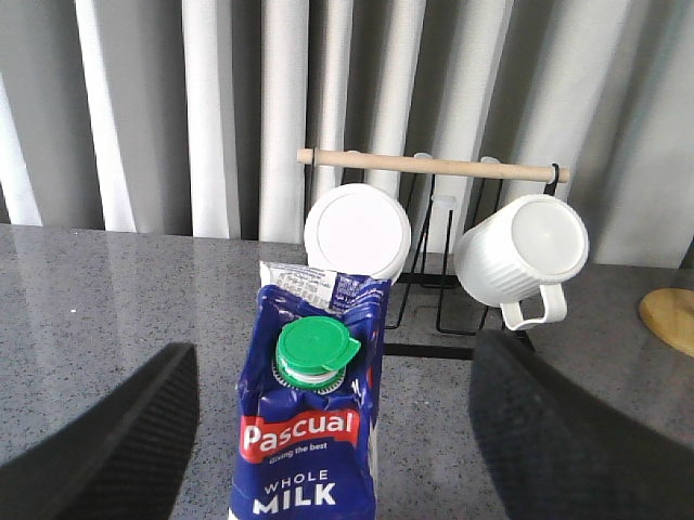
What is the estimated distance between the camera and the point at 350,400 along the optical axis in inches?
8.41

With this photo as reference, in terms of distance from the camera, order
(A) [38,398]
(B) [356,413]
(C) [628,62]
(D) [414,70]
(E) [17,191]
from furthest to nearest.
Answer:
(E) [17,191], (C) [628,62], (D) [414,70], (A) [38,398], (B) [356,413]

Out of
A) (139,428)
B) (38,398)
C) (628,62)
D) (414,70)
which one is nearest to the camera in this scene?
(139,428)

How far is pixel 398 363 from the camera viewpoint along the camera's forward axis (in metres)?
0.494

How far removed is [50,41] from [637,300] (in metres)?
0.724

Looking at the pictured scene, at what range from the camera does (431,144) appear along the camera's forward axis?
0.615m

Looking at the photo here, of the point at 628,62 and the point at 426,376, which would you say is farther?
the point at 628,62

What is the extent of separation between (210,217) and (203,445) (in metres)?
0.317

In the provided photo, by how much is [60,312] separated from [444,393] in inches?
14.67

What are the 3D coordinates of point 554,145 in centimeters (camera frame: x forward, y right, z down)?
(59.6, 23.1, -10.1)

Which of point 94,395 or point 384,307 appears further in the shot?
point 94,395

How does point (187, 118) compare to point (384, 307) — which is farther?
point (187, 118)

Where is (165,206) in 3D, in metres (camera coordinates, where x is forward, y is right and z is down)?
(0.662, -0.226, -0.037)

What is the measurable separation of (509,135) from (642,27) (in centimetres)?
17.2

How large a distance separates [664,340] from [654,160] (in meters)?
0.208

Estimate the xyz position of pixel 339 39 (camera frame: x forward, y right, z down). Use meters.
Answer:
(0.520, -0.008, -0.192)

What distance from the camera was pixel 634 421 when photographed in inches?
3.03

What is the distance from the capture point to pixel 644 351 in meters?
0.552

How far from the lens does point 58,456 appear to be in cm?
7.0

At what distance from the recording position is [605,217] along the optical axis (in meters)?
0.677

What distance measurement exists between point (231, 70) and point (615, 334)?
49.8 cm

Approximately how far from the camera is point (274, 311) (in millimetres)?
234

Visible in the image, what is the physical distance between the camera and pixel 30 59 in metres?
0.570
